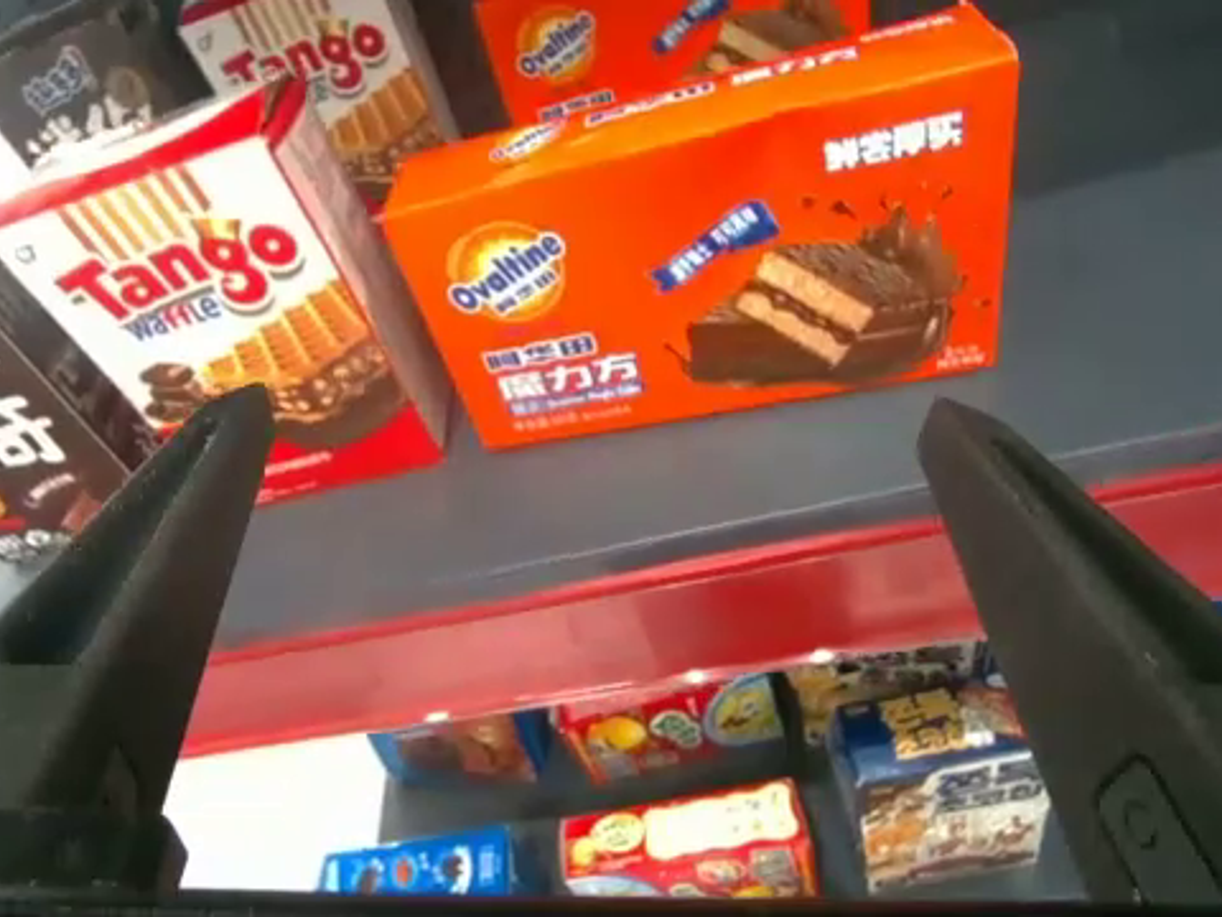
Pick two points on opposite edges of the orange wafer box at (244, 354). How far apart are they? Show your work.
Physical size ≈ 13.7 cm
Opposite edges: (128, 132), (315, 488)
Apparent size = √((315 - 128)² + (488 - 132)²) = 402 px
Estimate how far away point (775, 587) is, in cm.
24.9
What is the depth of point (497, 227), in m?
0.25
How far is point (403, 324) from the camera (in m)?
0.30
